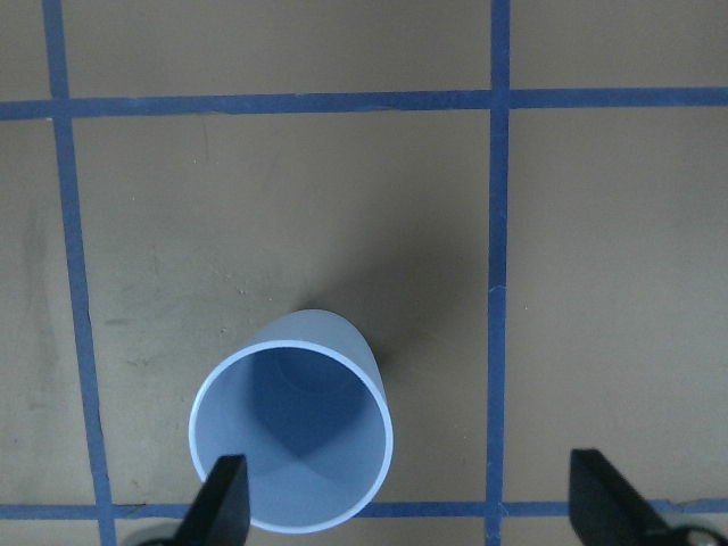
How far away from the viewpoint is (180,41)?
27.6 centimetres

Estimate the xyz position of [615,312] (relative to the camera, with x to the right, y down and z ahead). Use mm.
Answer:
(140, 22, 296)

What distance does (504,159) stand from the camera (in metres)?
0.284

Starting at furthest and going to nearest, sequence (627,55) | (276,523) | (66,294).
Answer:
1. (66,294)
2. (627,55)
3. (276,523)

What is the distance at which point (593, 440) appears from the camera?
1.014ft

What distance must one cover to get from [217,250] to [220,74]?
0.094m

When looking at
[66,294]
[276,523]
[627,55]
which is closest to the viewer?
[276,523]

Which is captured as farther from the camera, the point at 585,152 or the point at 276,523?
the point at 585,152

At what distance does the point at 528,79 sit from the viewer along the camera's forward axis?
277mm

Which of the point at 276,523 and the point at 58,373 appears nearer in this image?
the point at 276,523

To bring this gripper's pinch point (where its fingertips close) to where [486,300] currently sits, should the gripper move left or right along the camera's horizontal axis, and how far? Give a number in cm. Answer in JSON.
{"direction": "right", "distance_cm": 5.5}

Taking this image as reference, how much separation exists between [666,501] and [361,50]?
1.029 feet

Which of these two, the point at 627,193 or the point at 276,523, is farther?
the point at 627,193

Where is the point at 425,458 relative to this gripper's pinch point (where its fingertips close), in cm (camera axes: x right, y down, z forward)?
(2.3, 5.2, 15.3)

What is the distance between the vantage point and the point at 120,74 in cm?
27.9

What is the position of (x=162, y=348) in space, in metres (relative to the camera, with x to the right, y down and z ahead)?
(-0.117, 0.043, 0.304)

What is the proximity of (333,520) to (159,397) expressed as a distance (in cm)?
15.0

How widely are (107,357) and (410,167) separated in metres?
0.203

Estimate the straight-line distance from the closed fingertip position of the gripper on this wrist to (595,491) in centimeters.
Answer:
5.4

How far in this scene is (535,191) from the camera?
28.6 cm

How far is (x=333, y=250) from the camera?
0.961ft

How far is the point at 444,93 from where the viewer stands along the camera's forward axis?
279mm

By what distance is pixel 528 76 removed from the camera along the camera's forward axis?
0.908ft

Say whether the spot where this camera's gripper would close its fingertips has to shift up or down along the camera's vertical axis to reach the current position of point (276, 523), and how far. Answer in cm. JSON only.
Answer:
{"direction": "down", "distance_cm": 4.1}

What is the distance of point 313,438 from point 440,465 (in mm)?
88

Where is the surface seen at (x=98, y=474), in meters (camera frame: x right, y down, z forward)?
(-0.161, 0.121, 0.317)

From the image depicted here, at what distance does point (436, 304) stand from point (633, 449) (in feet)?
0.479
